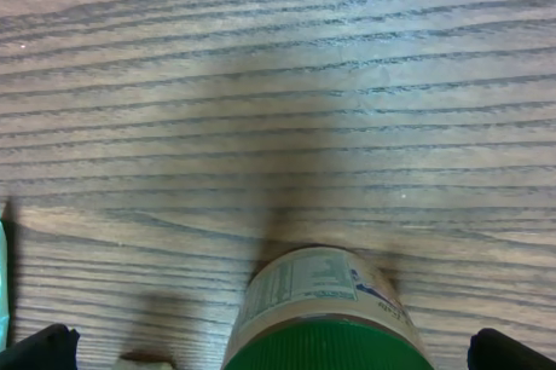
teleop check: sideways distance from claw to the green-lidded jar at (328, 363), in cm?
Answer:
1.0 centimetres to the right
